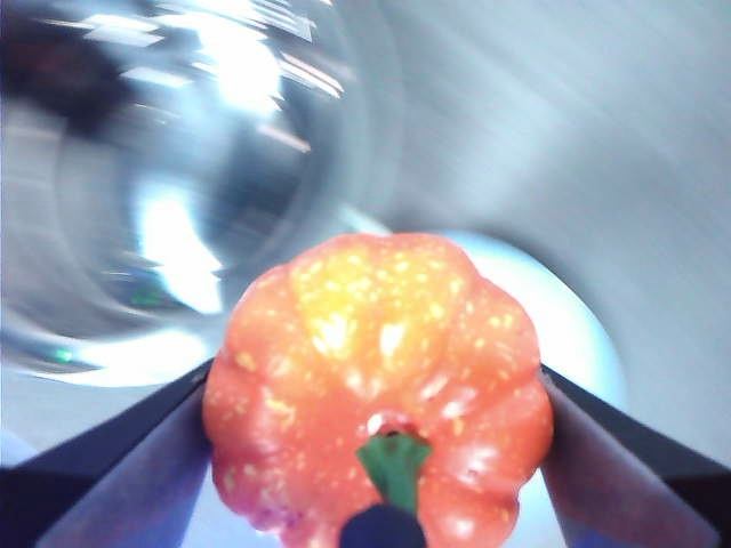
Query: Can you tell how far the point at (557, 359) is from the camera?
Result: around 35.9 centimetres
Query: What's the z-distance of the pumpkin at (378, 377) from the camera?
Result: around 8.8 centimetres
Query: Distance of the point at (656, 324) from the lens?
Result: around 36.5 centimetres
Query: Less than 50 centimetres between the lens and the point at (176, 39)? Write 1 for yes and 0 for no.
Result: 1
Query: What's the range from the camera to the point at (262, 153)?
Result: around 35.5 centimetres
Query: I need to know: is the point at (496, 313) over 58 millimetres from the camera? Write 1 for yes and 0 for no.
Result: 1
